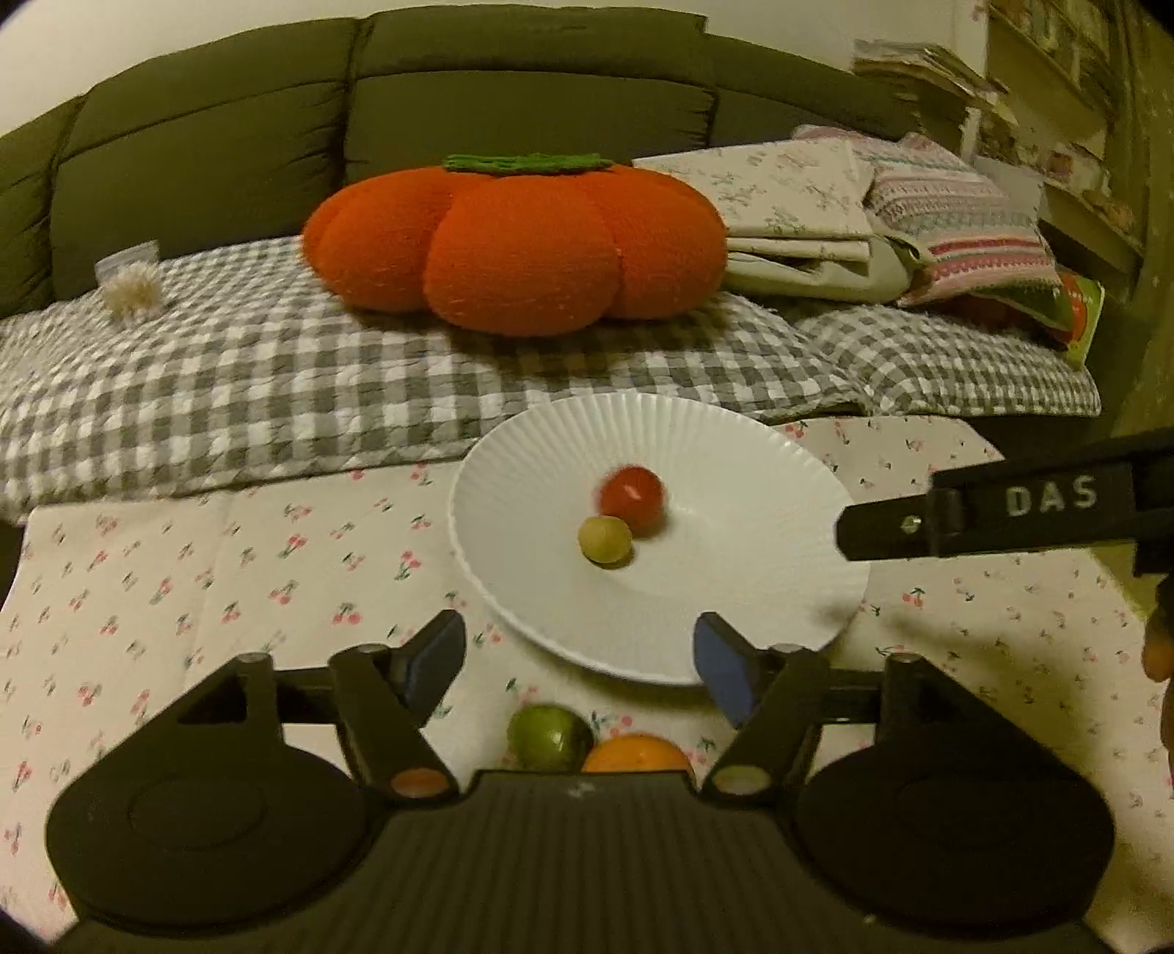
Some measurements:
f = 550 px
Query: Advising a photographer using on-camera flash on two matching objects: which risks being overexposed, the orange fruit at (625, 753) or the red fruit at (633, 492)?
Result: The orange fruit
Query: To fill a windowsill from end to end, which would you need a smaller number of, the orange pumpkin-shaped cushion at (511, 253) or the red fruit at (633, 492)?
Result: The orange pumpkin-shaped cushion
Query: A gripper starting at the camera moves straight at a fixed speed. Which of the green fruit at (548, 737) or the red fruit at (633, 492) takes more time to reach?
Result: The red fruit
